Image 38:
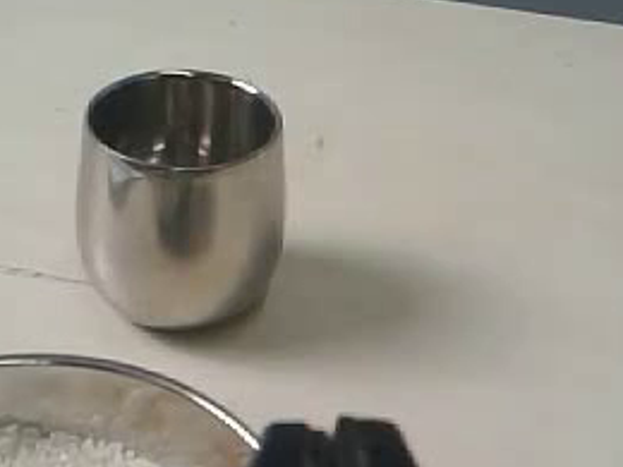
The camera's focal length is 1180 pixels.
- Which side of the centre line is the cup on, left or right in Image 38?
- left
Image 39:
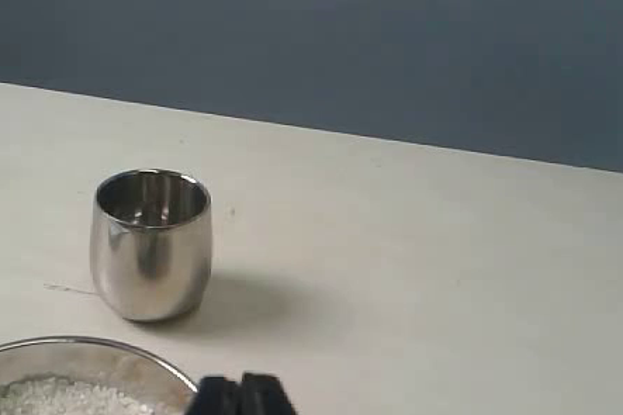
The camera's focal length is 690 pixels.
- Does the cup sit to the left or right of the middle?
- left
